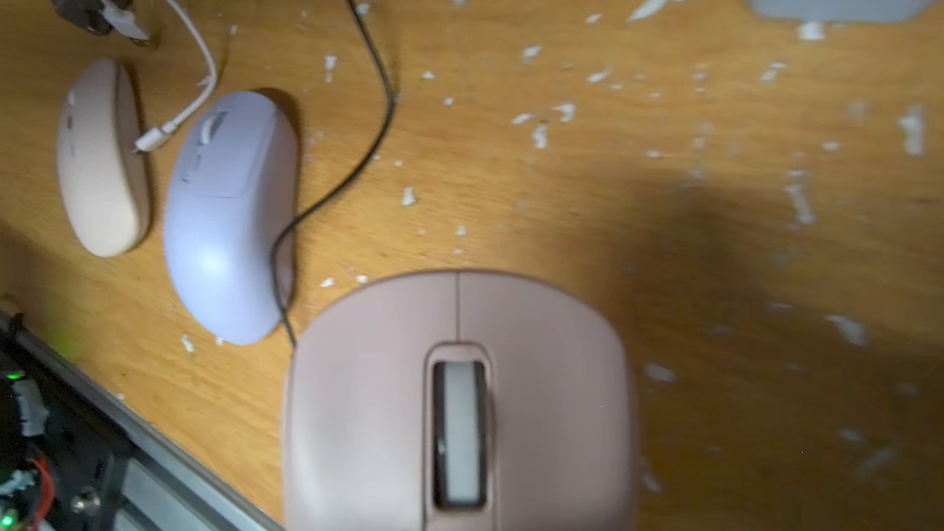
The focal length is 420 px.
[request] How wide is the lavender plastic mouse at [230, 205], so I know how far to open the claw, in millimeters? No need to be exact.
[reply] 51 mm
[request] Estimate the distance from the camera to the lavender plastic mouse at [230, 205]. Use millimeters. No need to be exact.
[reply] 177 mm
